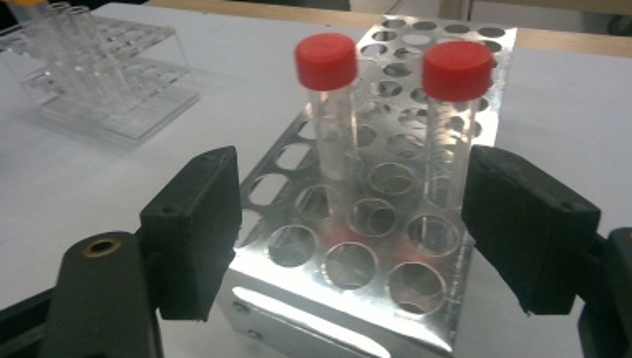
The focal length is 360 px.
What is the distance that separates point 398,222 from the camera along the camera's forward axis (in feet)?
0.462

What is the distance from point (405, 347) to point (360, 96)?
13.6 cm

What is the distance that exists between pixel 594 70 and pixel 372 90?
0.270 m

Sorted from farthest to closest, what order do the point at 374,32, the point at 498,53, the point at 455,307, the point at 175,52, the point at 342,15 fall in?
the point at 342,15 → the point at 175,52 → the point at 374,32 → the point at 498,53 → the point at 455,307

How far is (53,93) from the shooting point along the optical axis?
1.285ft

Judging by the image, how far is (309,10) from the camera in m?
0.560

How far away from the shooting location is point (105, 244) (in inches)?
2.75

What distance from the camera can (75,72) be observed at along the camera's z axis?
0.975 ft

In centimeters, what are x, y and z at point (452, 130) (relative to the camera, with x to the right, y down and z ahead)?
(4.7, -1.7, 12.2)

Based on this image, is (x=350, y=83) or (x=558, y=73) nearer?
(x=350, y=83)

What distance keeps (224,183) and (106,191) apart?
0.767 ft

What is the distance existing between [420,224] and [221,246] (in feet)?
0.271

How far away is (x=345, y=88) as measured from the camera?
12.3 centimetres

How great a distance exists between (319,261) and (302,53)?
73 millimetres

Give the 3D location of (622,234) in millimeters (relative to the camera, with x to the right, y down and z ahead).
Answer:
(57, 10, 65)

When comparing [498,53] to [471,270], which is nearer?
[471,270]

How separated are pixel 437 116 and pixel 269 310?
9.9 centimetres

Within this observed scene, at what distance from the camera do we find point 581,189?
237 mm

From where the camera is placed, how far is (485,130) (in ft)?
0.576

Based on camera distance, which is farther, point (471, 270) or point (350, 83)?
point (471, 270)

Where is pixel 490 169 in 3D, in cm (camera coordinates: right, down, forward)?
(4.3, -0.2, 8.8)

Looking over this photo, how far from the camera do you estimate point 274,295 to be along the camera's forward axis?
0.136 meters

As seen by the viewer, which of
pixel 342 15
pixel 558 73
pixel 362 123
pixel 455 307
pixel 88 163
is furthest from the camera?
pixel 342 15
